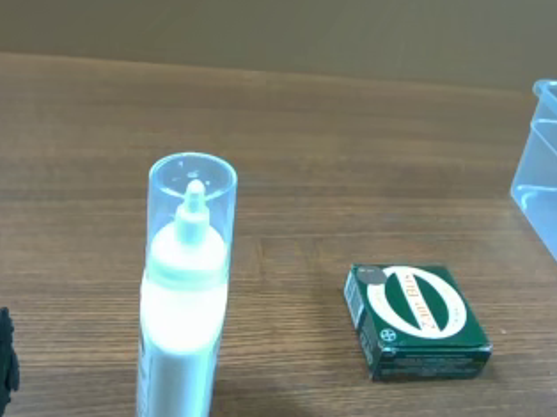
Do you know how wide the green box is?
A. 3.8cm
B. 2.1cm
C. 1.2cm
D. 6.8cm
D
